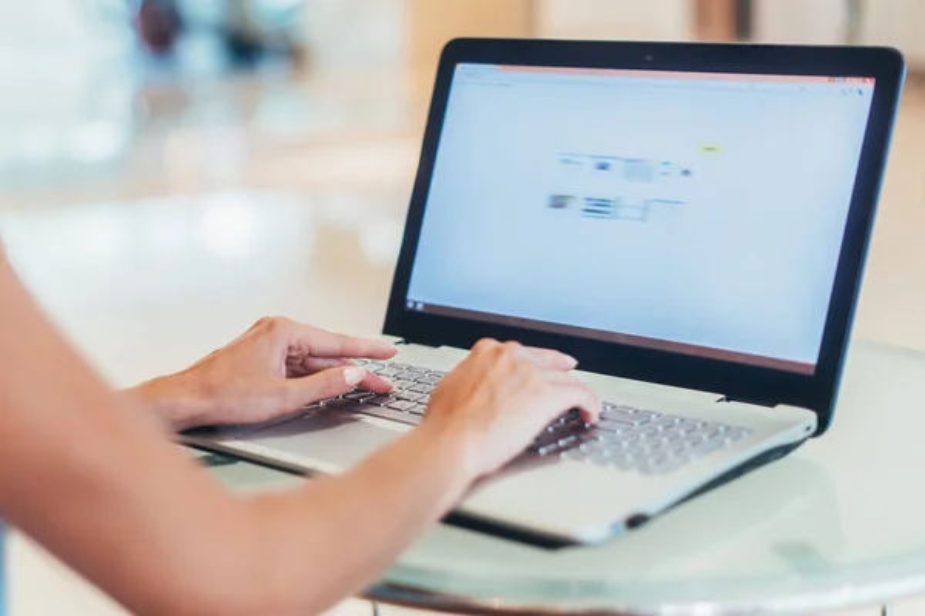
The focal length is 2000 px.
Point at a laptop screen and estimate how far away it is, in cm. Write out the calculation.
Pixel: (642, 208)
Edges: (429, 204), (845, 208)
Size in the image = √((845 - 429)² + (208 - 204)²) = 416 px
True size ≈ 30.5 cm
Depth = focal length · true size / size in the image = 2000 · 30.5 / 416 = 146.6 cm
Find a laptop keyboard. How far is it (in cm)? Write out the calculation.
Pixel: (566, 431)
Edges: (322, 401), (748, 435)
Size in the image = √((748 - 322)² + (435 - 401)²) = 427 px
True size ≈ 28.0 cm
Depth = focal length · true size / size in the image = 2000 · 28.0 / 427 = 131.1 cm
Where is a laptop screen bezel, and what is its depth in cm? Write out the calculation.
Pixel: (652, 358)
Edges: (407, 228), (874, 200)
Size in the image = √((874 - 407)² + (228 - 200)²) = 468 px
True size ≈ 33.3 cm
Depth = focal length · true size / size in the image = 2000 · 33.3 / 468 = 142.3 cm
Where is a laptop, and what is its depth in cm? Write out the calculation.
Pixel: (628, 267)
Edges: (295, 470), (899, 70)
Size in the image = √((899 - 295)² + (470 - 70)²) = 724 px
True size ≈ 52.1 cm
Depth = focal length · true size / size in the image = 2000 · 52.1 / 724 = 143.9 cm
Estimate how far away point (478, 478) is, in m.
1.239
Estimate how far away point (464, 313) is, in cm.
155.4
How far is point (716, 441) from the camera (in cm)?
129.4
